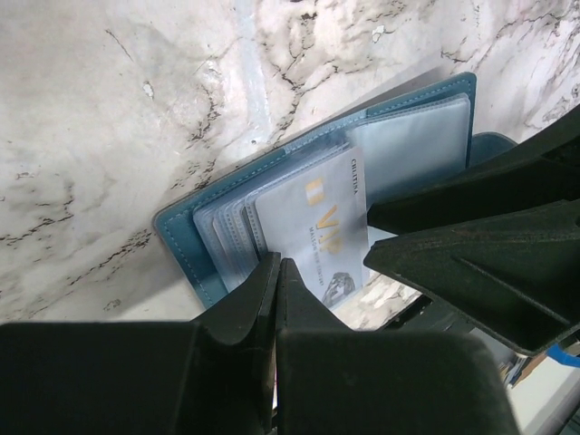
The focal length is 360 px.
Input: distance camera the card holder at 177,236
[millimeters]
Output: approx. 132 mm
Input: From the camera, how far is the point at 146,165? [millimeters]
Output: approx. 118 mm
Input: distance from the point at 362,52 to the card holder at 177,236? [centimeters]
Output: approx. 10.8 cm
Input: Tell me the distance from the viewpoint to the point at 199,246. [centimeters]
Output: approx. 13.9 cm
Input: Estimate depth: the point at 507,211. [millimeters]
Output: approx. 163 mm
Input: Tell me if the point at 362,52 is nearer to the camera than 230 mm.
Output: yes
